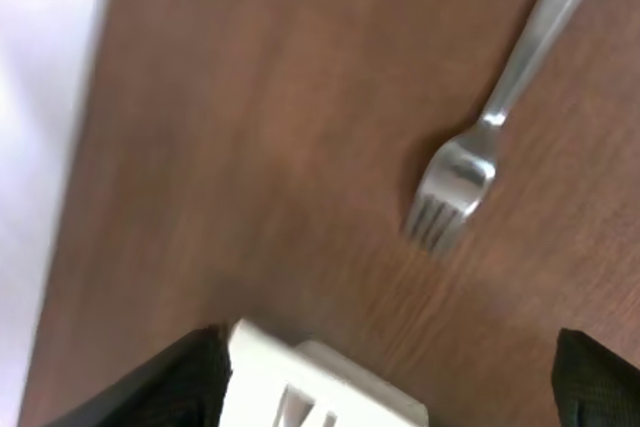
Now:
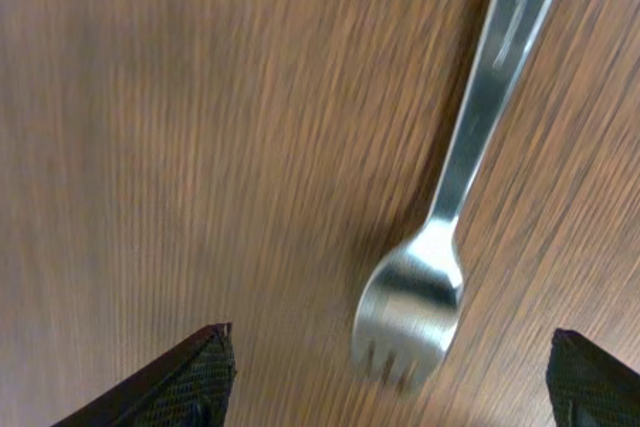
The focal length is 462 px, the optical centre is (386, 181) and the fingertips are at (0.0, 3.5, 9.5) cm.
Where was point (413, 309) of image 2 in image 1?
[455, 187]
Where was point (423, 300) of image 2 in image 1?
[463, 182]
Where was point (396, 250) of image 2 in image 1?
[454, 141]
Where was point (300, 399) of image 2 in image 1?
[359, 255]
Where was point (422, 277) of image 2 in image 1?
[466, 167]
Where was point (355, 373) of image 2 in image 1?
[405, 236]
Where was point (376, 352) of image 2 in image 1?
[424, 217]
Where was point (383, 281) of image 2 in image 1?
[440, 163]
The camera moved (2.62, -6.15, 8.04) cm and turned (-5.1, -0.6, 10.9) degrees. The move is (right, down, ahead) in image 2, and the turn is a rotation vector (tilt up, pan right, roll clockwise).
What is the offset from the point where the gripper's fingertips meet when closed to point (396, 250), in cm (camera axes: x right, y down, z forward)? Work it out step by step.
In image 1: (454, 141)
Lens distortion: small
Without the rotation = (454, 141) rotated by (5.1, 0.6, -10.9) degrees = (447, 86)
Disparity in y = 86 - 250 = -164 px
Pixels from centre = 86 - 181 = -95 px
Depth = (focal length * move down - pixels from centre * move ahead) / disparity = (462 * (-6.15) - (-95) * 8.04) / (-164) = (-2841.3 - (-763.8)) / (-164) = -2077.5 / (-164) = 12.7 cm
Right of the camera = (x - centre x) * depth / focal length = (396 - 386) * 12.7 / 462 = 0.3 cm
Down from the camera = (y - centre y) * depth / focal length = (250 - 181) * 12.7 / 462 = 1.9 cm
Offset = (right, down, depth) - fingertips = (0.3, 1.9, 12.7) - (0.0, 3.5, 9.5) = (0.3, -1.6, 3.2) cm
Would closing now pinch that exact spot? no
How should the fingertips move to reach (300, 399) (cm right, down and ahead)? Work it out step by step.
In image 1: (359, 255)
Lens distortion: small
Without the rotation = (359, 255) rotated by (5.1, 0.6, -10.9) degrees = (375, 217)
Disparity in y = 217 - 399 = -182 px
Pixels from centre = 217 - 181 = 36 px
Depth = (focal length * move down - pixels from centre * move ahead) / disparity = (462 * (-6.15) - 36 * 8.04) / (-182) = (-2841.3 - 289.44) / (-182) = -3130.74 / (-182) = 17.2 cm
Right of the camera = (x - centre x) * depth / focal length = (300 - 386) * 17.2 / 462 = -3.2 cm
Down from the camera = (y - centre y) * depth / focal length = (399 - 181) * 17.2 / 462 = 8.1 cm
Offset = (right, down, depth) - fingertips = (-3.2, 8.1, 17.2) - (0.0, 3.5, 9.5) = (-3.2, 4.6, 7.7) cm
Would closing now pinch that exact spot? no
